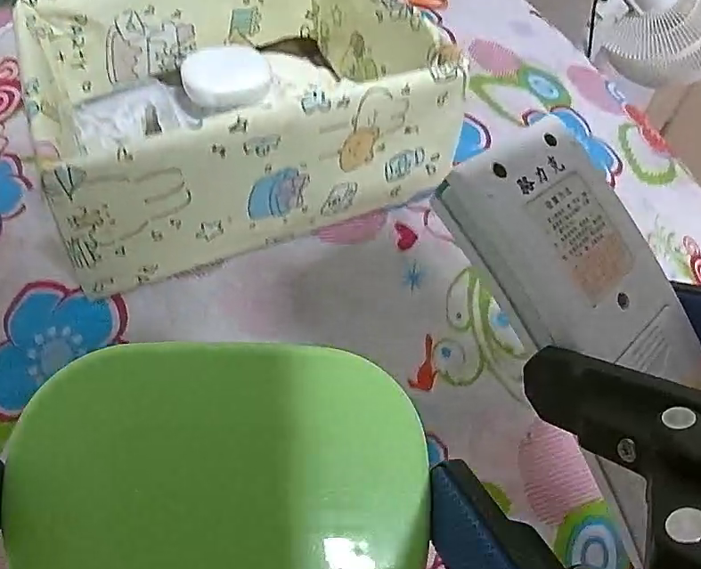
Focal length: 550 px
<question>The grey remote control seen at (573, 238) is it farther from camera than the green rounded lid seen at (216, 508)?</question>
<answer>Yes</answer>
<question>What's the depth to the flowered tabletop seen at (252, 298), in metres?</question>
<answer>0.269 metres</answer>
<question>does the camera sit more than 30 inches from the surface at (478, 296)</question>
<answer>No</answer>
